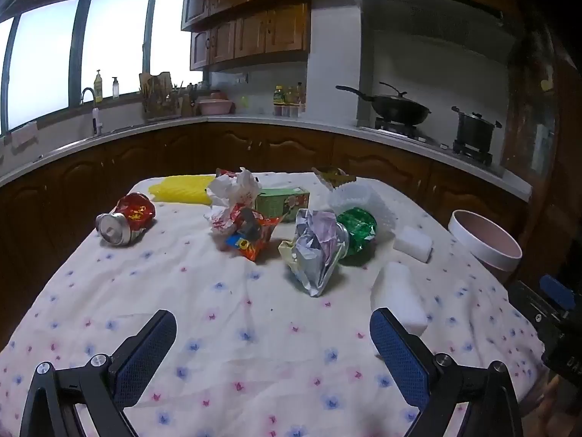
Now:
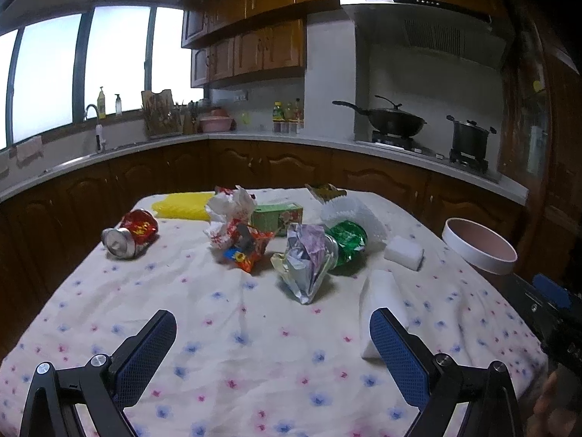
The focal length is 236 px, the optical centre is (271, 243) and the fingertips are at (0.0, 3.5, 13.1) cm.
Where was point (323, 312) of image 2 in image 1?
[333, 305]
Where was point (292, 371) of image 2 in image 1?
[303, 371]
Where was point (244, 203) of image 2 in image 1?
[249, 186]
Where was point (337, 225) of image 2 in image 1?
[346, 212]
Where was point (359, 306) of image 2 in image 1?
[370, 300]
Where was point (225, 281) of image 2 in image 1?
[227, 271]
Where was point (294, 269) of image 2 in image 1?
[303, 258]
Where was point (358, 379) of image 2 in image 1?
[373, 379]
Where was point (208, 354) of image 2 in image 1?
[212, 353]
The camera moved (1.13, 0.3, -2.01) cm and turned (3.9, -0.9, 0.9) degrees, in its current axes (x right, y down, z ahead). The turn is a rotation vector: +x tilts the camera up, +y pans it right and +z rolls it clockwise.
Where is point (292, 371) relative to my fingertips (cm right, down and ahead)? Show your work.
Match in image 1: (303, 371)
Lens distortion: noticeable, but triangulation still works here
Without the rotation = (303, 371) rotated by (-3.9, 0.9, -0.9) degrees = (310, 392)
Parallax in y = 392 - 371 = 21 px
Pixels from centre = 392 - 243 = 149 px
Depth = (focal length * move down - pixels from centre * move ahead) / parallax = (236 * 0.3 - 149 * (-2.01)) / 21 = (70.8 - (-299.49)) / 21 = 370.29 / 21 = 17.6 cm
Right of the camera: about 1.8 cm
Down from the camera: about 10.7 cm
From the fingertips = (right, down, depth) - fingertips = (1.8, 10.7, 17.6) - (0.0, 3.5, 13.1) = (1.8, 7.2, 4.5) cm
If I closed now, would that point be between the fingertips? no
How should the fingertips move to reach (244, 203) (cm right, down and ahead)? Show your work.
Match in image 1: (249, 186)
Lens distortion: small
Without the rotation = (249, 186) rotated by (-3.9, 0.9, -0.9) degrees = (252, 203)
Parallax in x = 252 - 244 = 8 px, too small to triangulate
Depth: about 31.5 cm
Right of the camera = (x - centre x) * depth / focal length = (244 - 271) * 31.5 / 236 = -3.6 cm
Down from the camera = (y - centre y) * depth / focal length = (203 - 243) * 31.5 / 236 = -5.3 cm
From the fingertips = (right, down, depth) - fingertips = (-3.6, -5.3, 31.5) - (0.0, 3.5, 13.1) = (-3.6, -8.8, 18.4) cm
If I closed now, would that point be between the fingertips? no
